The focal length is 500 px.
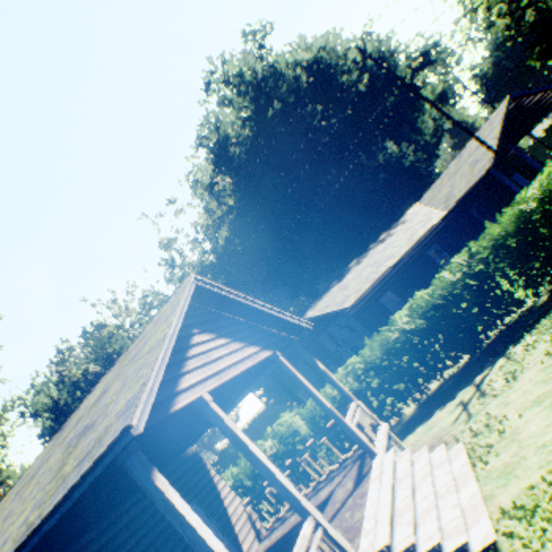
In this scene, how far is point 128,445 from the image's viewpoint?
16.5 ft

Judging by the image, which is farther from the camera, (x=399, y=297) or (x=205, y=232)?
(x=205, y=232)

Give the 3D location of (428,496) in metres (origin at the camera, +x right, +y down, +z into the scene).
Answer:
(2.63, 3.95, 9.27)

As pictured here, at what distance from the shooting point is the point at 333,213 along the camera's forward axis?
156 ft

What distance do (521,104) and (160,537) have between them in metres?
33.0

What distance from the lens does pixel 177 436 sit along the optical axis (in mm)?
9874

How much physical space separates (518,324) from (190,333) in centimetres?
1212

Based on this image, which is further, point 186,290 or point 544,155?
point 544,155

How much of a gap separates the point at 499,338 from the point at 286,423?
776cm

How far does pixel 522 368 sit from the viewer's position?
13419mm

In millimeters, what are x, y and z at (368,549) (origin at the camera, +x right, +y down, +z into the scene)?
(1359, 4196, 7732)

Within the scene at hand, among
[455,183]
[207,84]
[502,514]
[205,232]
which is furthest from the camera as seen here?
[207,84]

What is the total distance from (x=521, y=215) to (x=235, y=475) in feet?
44.8

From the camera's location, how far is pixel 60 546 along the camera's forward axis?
860cm

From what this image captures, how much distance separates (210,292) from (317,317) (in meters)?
21.8

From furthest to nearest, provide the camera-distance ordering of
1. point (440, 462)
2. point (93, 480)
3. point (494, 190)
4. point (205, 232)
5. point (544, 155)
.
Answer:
point (544, 155)
point (205, 232)
point (494, 190)
point (440, 462)
point (93, 480)

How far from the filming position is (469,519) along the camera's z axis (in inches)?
331

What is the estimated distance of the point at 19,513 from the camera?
696 centimetres

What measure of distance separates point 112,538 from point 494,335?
14117mm

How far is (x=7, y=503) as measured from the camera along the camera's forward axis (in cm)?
985

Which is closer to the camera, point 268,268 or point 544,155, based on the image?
point 268,268

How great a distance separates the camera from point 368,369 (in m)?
18.5

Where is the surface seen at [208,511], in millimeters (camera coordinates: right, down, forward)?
(-1981, 6843, 14007)
